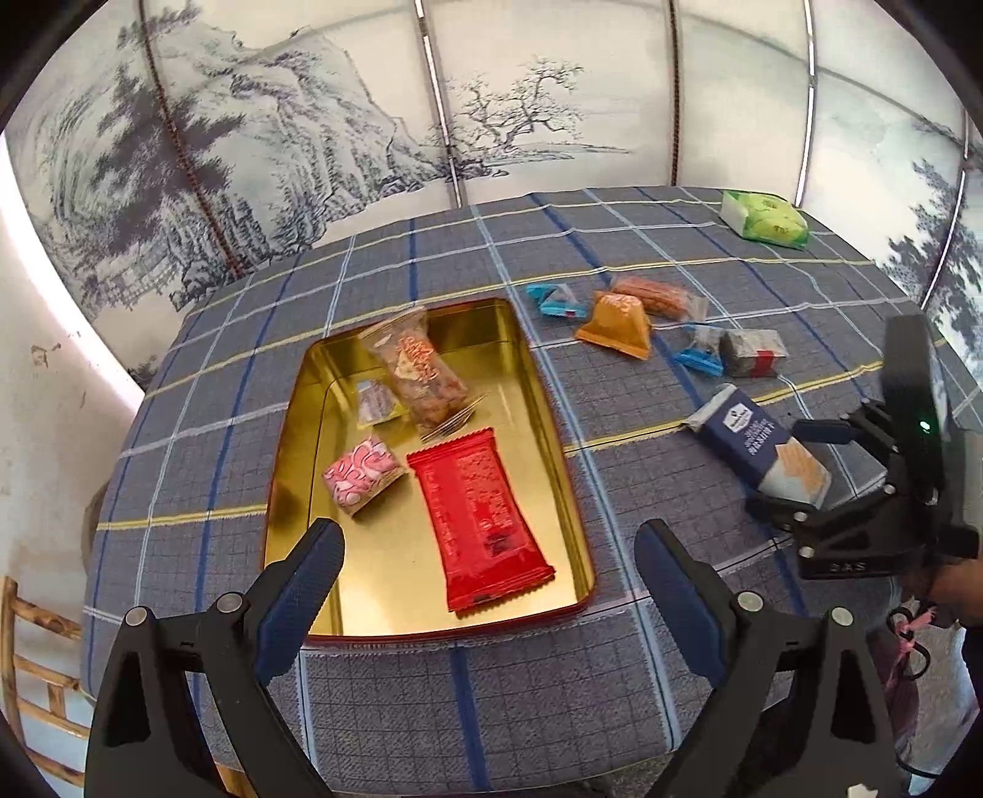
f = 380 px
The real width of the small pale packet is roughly 3.0 centimetres.
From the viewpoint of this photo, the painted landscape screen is 46.5 centimetres away.
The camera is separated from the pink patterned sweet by 23.1 centimetres.
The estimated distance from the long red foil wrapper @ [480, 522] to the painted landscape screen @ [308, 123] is 71.5 centimetres.
